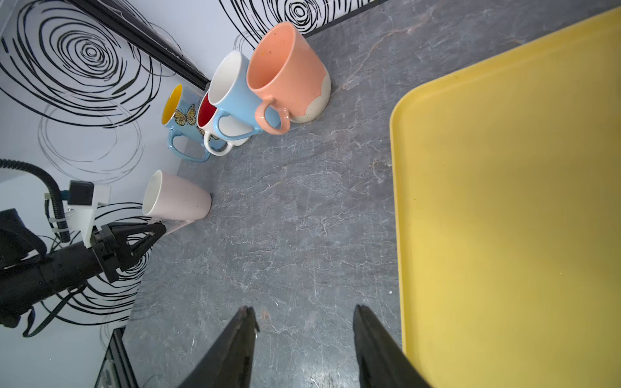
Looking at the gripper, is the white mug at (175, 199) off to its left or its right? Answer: left
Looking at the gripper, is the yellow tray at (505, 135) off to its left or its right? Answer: right
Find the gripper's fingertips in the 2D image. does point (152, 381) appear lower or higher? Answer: lower
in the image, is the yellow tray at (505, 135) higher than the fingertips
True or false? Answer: true
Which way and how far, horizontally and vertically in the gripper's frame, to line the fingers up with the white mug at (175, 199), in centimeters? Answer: left by 22.7 cm, down by 10.0 cm
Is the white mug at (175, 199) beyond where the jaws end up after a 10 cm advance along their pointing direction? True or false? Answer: true
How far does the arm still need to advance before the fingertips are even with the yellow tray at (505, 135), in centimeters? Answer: 11.6 cm
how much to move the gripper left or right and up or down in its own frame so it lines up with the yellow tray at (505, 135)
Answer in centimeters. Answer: right by 17.0 cm, up by 4.7 cm
